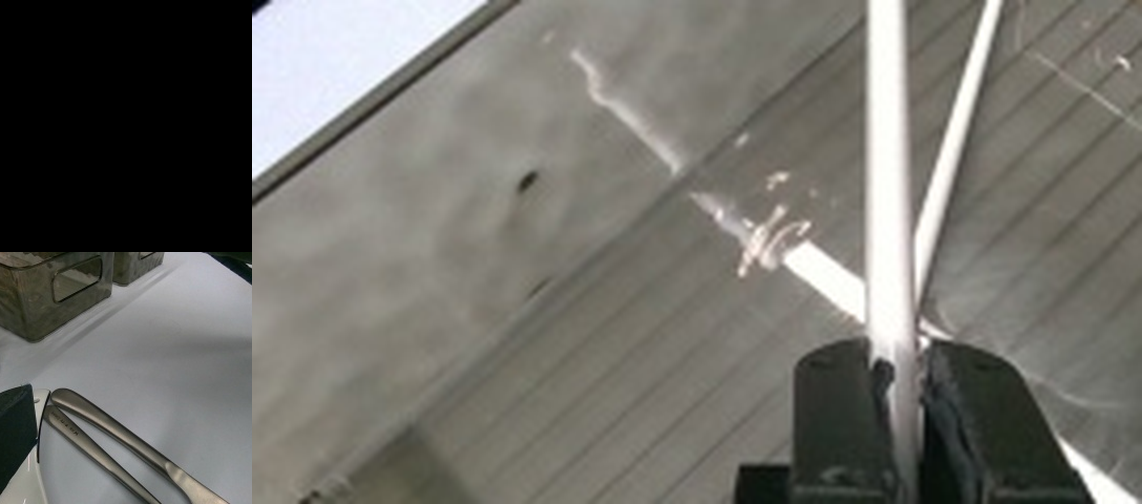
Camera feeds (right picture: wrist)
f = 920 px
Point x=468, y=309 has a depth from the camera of 8.3 in.
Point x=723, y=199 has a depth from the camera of 8.9 in.
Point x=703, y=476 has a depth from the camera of 7.7 in.
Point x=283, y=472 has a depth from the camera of 8.0 in.
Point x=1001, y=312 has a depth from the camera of 7.7 in.
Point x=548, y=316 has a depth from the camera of 8.8 in.
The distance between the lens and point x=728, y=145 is 9.1 in.
